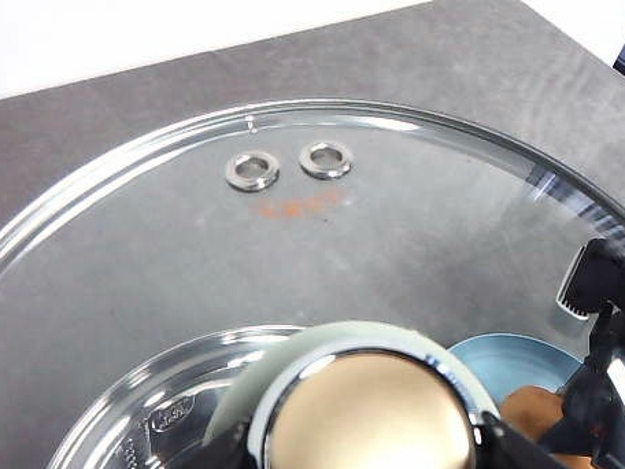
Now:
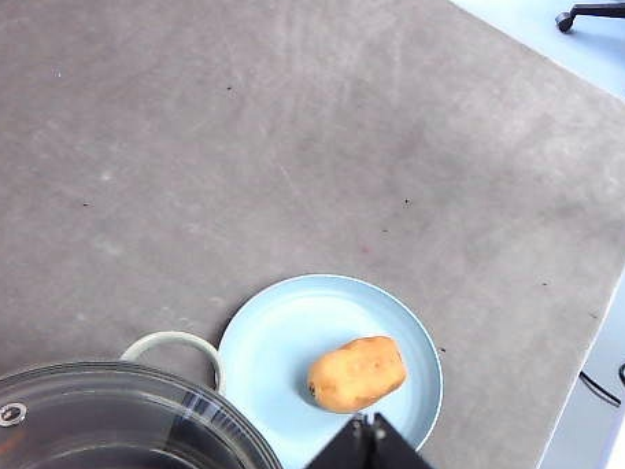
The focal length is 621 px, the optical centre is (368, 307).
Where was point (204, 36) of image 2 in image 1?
[456, 107]
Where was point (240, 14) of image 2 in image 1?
[491, 96]
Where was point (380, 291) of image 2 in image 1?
hidden
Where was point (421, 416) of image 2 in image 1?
out of view
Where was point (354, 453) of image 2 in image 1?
on the gripper
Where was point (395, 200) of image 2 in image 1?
hidden
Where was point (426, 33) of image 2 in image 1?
out of view
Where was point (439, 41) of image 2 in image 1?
out of view
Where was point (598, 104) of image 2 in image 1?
out of view
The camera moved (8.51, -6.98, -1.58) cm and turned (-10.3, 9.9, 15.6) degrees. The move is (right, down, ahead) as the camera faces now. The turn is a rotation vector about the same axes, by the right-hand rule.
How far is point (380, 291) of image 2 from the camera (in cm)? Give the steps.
Same point in image 1: hidden, so can't triangulate
Estimated depth ≈ 60.0 cm
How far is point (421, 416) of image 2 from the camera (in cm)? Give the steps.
Same point in image 1: out of view, so can't triangulate
Estimated depth ≈ 55.5 cm
